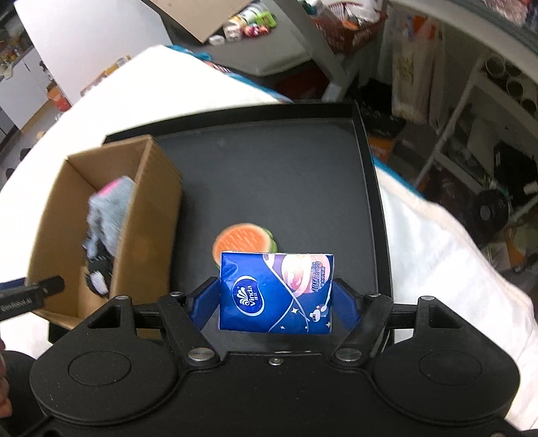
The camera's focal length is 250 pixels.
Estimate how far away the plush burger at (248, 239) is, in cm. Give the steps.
Actual size ≈ 6.1 cm
Edges: (212, 249), (272, 234)
Size in pixels = √((272 - 212)² + (249 - 234)²) = 62 px
Depth = focal length × actual size / size in pixels = 250 × 6.1 / 62 = 24.6 cm
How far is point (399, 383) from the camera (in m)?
0.04
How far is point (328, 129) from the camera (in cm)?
32.0
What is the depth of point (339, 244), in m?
0.26
